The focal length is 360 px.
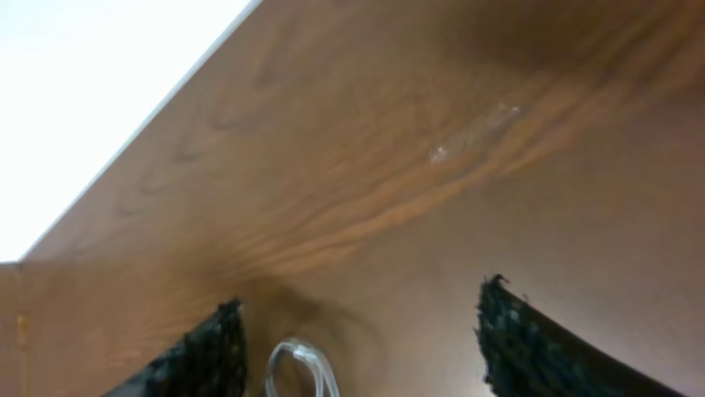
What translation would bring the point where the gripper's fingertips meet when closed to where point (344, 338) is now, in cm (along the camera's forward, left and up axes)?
(27.3, 0.5, -11.1)

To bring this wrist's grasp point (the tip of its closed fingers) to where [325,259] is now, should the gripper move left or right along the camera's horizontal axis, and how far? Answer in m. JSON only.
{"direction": "left", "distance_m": 0.025}

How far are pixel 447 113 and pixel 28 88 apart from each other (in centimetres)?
55.3

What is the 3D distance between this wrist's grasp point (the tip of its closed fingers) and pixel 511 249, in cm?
23.3

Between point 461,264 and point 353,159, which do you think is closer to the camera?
point 461,264

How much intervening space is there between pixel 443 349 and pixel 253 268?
244 millimetres

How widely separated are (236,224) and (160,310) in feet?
0.715

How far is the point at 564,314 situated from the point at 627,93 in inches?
6.56

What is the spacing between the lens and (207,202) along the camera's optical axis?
500 mm

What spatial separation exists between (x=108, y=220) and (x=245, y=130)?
0.382 meters

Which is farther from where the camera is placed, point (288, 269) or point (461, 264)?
point (288, 269)

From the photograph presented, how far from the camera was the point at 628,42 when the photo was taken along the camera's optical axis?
0.252 metres

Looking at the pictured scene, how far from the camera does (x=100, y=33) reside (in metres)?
0.449

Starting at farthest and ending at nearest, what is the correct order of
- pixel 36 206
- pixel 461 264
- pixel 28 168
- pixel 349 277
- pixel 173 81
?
pixel 36 206 > pixel 28 168 > pixel 173 81 > pixel 349 277 > pixel 461 264

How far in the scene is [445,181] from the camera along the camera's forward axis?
1.046 feet

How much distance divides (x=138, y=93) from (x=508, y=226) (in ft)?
1.822

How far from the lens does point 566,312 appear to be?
26.5cm

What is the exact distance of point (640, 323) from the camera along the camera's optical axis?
242 millimetres

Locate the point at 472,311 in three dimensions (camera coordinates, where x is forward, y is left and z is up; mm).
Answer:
(301, -104, -97)

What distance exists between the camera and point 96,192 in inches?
26.95

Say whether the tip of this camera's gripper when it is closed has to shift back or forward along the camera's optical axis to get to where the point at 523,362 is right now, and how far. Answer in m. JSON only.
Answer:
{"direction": "back", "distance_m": 0.029}

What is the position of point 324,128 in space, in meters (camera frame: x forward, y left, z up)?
(0.395, 0.027, 0.075)

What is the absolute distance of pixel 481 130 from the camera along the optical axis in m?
0.304

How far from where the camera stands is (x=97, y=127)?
1.916 feet

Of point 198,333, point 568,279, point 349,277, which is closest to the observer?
point 198,333

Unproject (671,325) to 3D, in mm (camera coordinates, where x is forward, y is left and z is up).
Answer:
(233, -212, -85)

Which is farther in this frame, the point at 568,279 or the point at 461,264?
the point at 461,264
